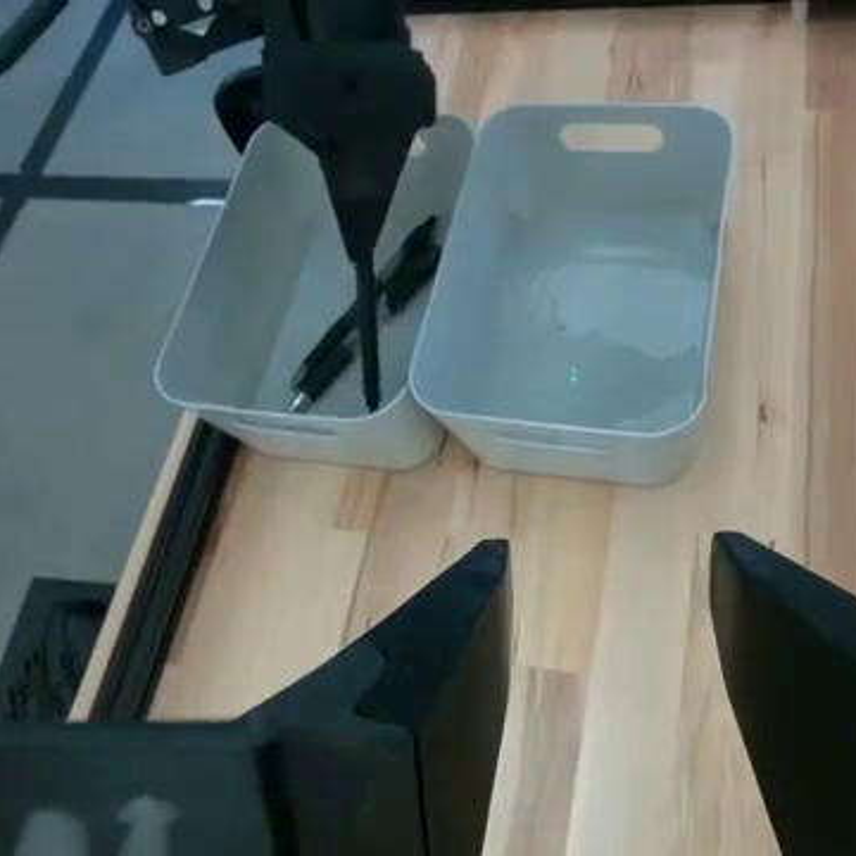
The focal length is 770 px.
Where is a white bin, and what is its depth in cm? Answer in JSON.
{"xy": [562, 357], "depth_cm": 44.8}
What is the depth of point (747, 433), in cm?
41.1
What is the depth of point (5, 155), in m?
1.971
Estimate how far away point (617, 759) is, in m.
0.357
